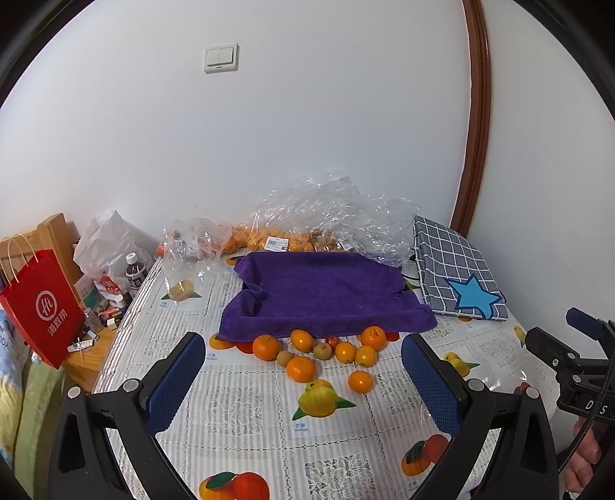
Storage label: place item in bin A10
Query: How far from the camera would you say the blue star at (473, 297) is? (in cm) Roughly is fine. Don't use digits.
Result: Forty-five centimetres
Query: Find the depth of point (449, 98). (in cm) Roughly is fine. Don't use digits.
Result: Fifty-one centimetres
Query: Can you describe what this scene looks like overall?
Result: A table with a fruit-patterned cloth stands against a plain white wall, with a purple towel spread across it and small round fruits in front. Clear plastic bags are piled at the back, and a red paper bag sits off to the left. Dark gripper fingers reach in from the bottom of the view.
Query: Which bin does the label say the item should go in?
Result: The item should go in bin A10.
Query: Report the depth value at the purple towel at (327, 295). (in cm) Roughly is fine. Don't use digits.
Result: Forty-seven centimetres
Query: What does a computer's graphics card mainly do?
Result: It produces the images that are shown on the screen.
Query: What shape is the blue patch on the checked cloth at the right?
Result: It is a five-pointed star.
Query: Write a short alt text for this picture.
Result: Robot gripper facing a table with a purple towel, small fruits and clear plastic bags.
